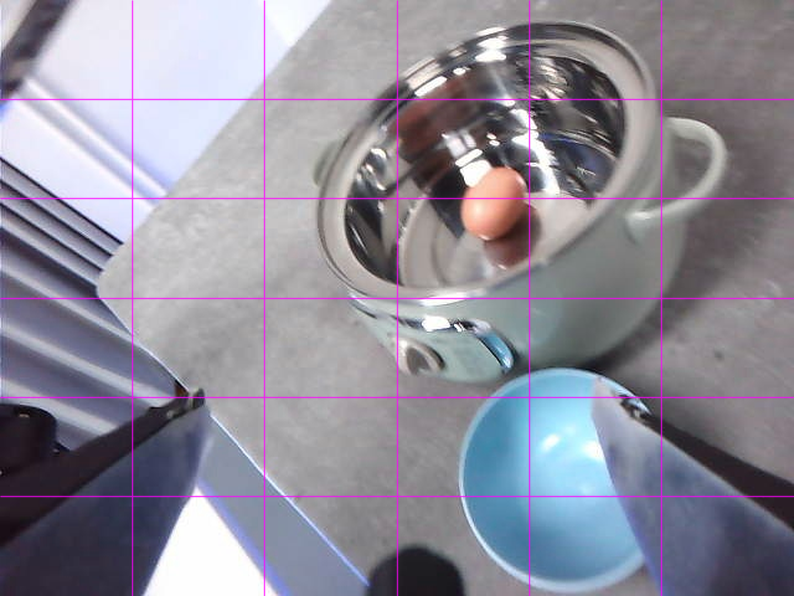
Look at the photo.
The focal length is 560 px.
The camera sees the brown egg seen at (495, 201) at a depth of 405 mm.
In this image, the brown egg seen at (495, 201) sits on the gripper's right.
